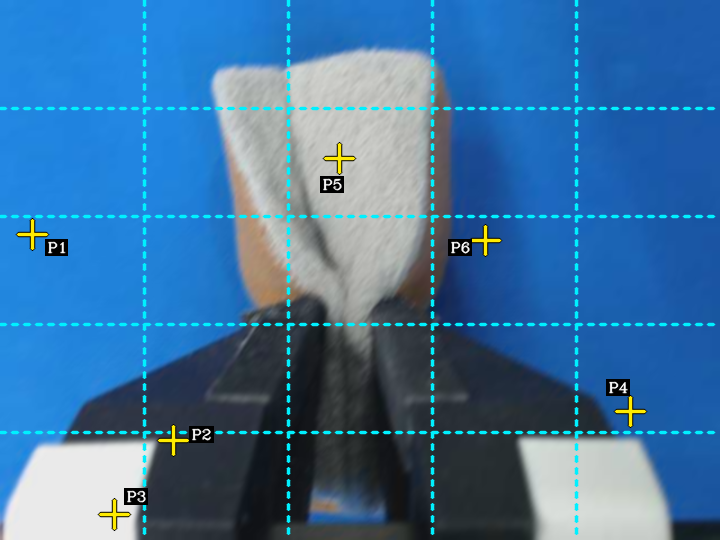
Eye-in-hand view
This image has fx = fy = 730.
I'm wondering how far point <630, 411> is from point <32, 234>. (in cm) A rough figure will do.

16

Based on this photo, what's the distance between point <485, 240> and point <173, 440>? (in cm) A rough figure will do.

15

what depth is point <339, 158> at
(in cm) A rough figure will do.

14

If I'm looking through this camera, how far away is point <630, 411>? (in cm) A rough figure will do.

19

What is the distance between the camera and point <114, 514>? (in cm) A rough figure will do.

5

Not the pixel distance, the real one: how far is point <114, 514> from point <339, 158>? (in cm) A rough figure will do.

9

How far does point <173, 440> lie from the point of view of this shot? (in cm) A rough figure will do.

6

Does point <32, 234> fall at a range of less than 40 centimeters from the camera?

yes

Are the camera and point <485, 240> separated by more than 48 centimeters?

no

